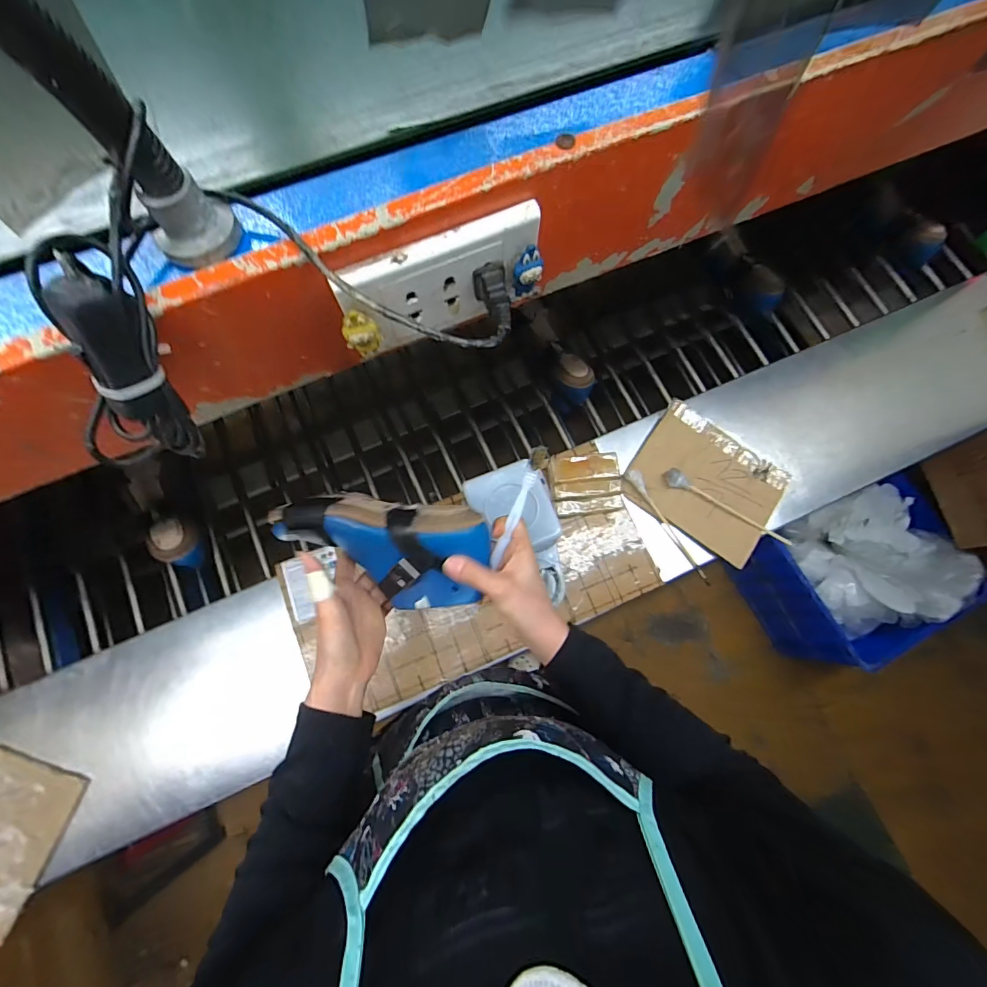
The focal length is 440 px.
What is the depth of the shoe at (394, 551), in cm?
41.6
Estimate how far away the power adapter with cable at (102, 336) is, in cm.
19.9
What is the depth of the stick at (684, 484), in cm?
64.3
